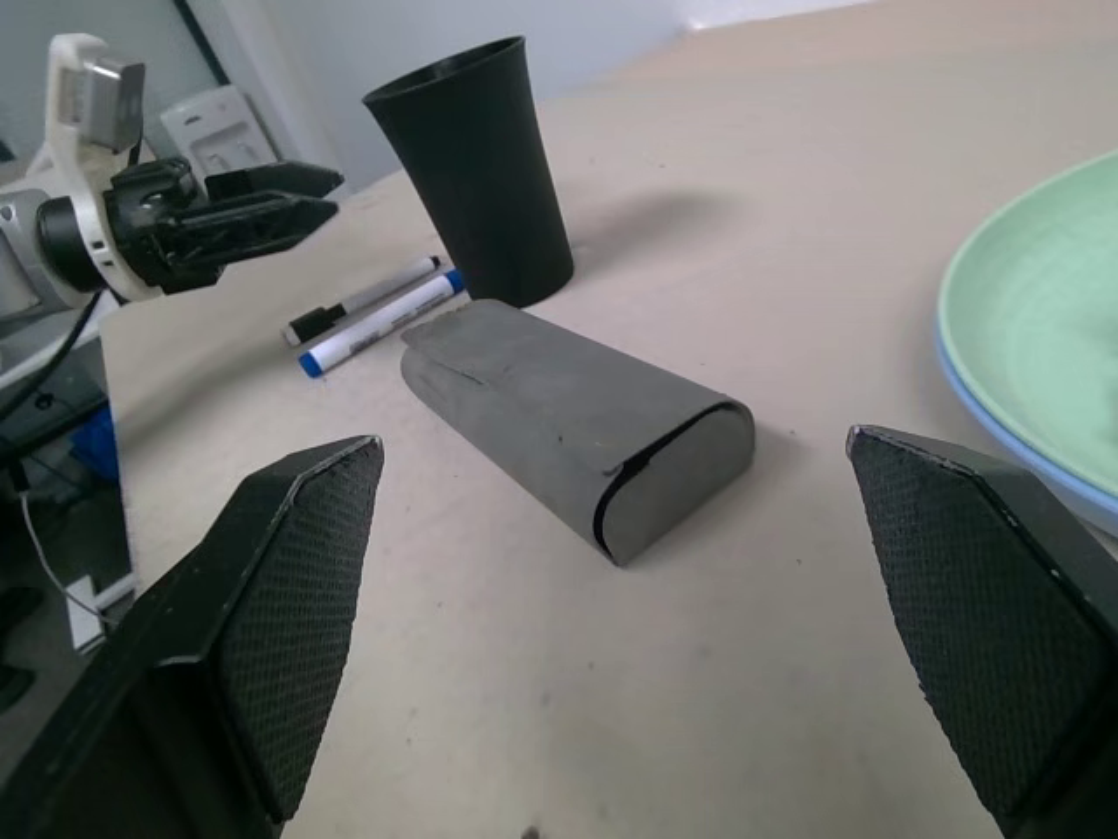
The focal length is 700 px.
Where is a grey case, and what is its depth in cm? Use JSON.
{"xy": [622, 444], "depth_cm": 19.7}
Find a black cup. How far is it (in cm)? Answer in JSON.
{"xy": [460, 123], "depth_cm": 30.4}
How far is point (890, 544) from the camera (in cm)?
9.0
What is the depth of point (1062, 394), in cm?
18.3
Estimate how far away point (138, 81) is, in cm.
33.9
